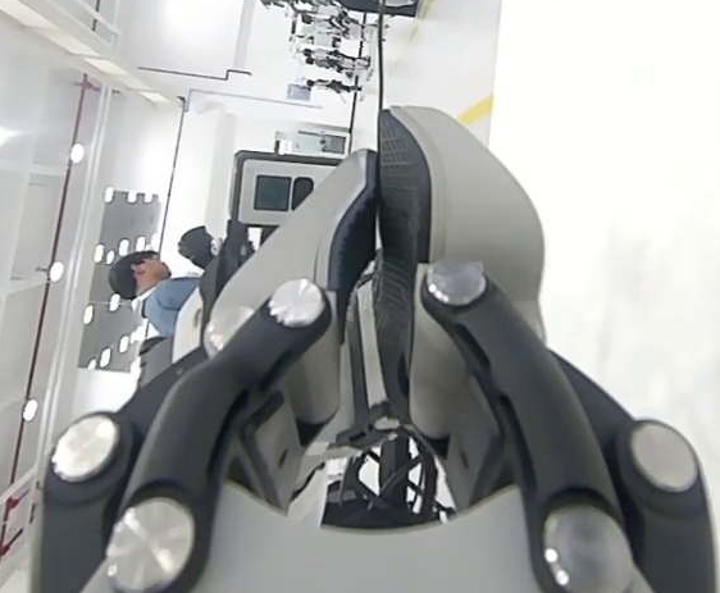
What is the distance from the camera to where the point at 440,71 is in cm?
389.3

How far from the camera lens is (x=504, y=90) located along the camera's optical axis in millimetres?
520

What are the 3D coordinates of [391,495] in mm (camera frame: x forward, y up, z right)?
(2393, -689, 124)

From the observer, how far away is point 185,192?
6.59 m

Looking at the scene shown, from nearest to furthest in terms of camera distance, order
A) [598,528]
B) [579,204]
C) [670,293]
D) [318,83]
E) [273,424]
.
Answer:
[598,528], [273,424], [670,293], [579,204], [318,83]

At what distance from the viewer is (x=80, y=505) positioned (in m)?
0.07

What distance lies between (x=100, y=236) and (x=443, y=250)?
711.8 centimetres

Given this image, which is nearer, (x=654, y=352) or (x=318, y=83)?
(x=654, y=352)

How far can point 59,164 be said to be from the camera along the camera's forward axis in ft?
19.96

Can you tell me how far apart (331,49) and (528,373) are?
638.0 centimetres

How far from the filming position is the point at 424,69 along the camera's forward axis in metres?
4.37

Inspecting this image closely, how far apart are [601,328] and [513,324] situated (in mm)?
268

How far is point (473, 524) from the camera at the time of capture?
70 mm

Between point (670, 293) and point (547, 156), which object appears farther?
point (547, 156)

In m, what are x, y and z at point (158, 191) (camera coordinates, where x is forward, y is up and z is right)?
(6.594, 1.268, -2.335)

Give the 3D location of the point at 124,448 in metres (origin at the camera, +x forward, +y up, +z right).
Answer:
(0.080, -0.017, -0.029)

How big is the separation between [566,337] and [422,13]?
4956 mm

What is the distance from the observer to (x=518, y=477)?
75mm

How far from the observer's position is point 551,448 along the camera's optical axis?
0.07 meters

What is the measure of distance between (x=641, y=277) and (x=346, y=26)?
606.7cm

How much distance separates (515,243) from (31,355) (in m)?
7.05

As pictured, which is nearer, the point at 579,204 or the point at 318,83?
the point at 579,204

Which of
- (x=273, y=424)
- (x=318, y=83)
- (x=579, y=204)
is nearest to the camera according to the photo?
(x=273, y=424)
